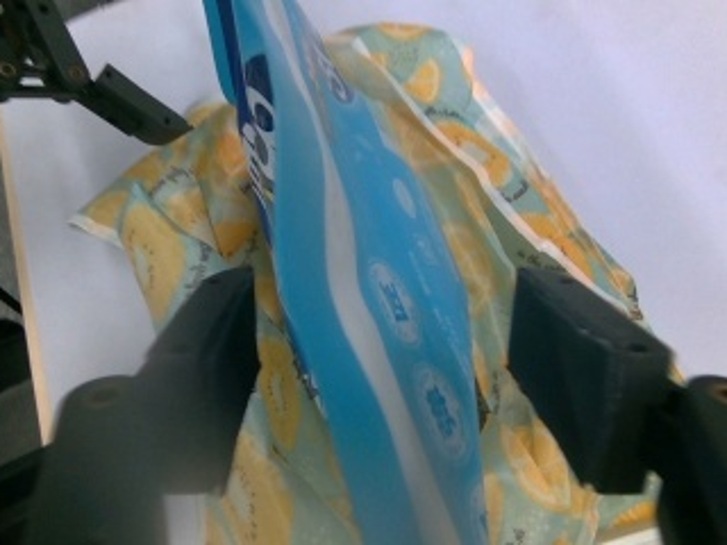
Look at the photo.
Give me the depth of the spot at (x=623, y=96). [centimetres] 31.4
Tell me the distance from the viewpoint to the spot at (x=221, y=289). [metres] 0.092
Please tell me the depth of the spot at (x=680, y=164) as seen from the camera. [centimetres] 30.2
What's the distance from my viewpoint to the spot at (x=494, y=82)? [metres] 0.322
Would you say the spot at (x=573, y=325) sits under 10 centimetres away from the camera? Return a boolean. True
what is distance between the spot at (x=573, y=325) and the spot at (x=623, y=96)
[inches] 11.5
